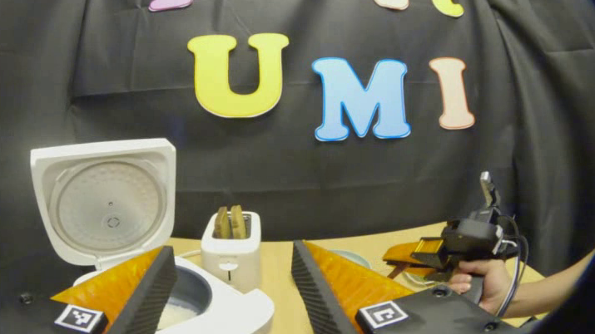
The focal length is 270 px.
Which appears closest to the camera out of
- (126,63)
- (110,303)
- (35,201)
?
(110,303)

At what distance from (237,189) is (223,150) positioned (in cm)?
16.0

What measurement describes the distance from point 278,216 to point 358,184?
1.011 ft

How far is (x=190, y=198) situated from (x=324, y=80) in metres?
0.666

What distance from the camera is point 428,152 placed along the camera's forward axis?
926mm

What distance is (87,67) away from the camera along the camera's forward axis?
0.733 meters

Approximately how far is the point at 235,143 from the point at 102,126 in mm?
529

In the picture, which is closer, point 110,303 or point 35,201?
point 110,303

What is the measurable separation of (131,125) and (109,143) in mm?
581

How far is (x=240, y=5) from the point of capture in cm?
79.4

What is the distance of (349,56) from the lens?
85.5cm

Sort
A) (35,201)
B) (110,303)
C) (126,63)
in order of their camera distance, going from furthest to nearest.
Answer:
(126,63)
(35,201)
(110,303)

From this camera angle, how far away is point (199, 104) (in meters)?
0.833

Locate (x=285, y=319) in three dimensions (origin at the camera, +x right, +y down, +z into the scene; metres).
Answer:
(-0.001, 0.392, 0.512)

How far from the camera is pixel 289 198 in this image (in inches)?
36.53

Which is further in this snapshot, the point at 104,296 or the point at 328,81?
the point at 328,81

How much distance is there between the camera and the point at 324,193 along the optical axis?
932 millimetres

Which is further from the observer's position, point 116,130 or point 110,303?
point 116,130

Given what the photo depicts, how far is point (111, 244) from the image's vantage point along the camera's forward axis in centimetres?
39.1

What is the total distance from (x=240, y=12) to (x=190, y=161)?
65.4 centimetres

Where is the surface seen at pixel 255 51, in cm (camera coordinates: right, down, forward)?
(-12.9, -45.5, 83.2)

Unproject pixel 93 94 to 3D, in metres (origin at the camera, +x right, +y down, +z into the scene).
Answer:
(-0.770, -0.304, 0.758)

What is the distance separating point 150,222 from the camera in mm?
448
